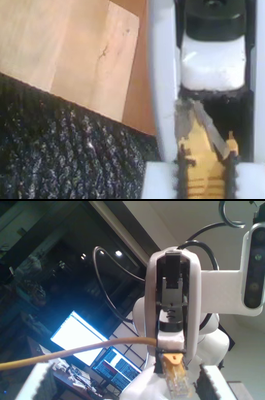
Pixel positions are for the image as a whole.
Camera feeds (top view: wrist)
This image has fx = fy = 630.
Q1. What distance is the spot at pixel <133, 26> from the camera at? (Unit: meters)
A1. Approx. 0.760 meters.

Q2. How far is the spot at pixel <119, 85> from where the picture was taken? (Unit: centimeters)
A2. Approx. 71.7 centimeters.

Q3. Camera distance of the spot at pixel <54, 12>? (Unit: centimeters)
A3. Approx. 69.8 centimeters.

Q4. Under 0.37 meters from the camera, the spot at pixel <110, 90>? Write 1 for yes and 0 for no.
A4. 0

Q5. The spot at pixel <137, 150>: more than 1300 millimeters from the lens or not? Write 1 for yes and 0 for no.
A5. 0

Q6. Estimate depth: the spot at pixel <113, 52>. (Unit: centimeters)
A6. Approx. 72.8 centimeters.

